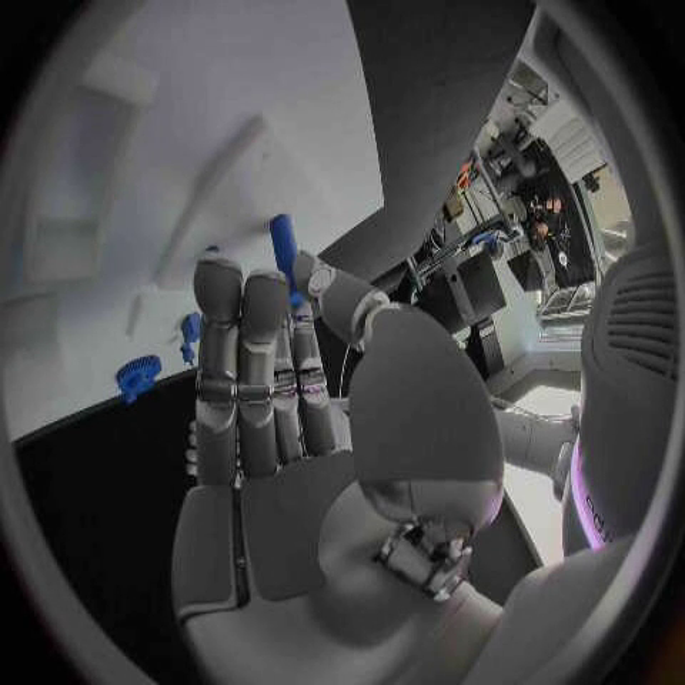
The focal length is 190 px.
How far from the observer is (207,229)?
9.3 cm

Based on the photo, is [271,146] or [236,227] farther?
[236,227]

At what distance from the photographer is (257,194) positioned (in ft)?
0.315

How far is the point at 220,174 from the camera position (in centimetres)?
7.0

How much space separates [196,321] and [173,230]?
3.67 inches

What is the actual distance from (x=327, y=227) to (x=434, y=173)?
0.448 ft

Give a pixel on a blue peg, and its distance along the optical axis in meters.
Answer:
(284,237), 0.115 meters

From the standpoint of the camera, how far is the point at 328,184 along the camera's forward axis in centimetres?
12.4

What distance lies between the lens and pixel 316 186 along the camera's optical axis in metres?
0.118

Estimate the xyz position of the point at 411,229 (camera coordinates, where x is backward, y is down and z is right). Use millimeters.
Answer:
(-322, -170, 141)

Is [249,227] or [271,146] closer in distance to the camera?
[271,146]

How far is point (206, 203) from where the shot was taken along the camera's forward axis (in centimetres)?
7.8

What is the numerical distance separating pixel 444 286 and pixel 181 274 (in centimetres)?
118.3

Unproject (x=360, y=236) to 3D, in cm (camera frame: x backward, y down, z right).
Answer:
(-24.5, -11.5, 3.2)

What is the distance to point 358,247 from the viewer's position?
0.924ft

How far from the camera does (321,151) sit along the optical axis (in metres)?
0.093

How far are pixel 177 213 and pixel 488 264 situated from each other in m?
1.228

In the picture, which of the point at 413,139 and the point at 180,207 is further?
the point at 413,139
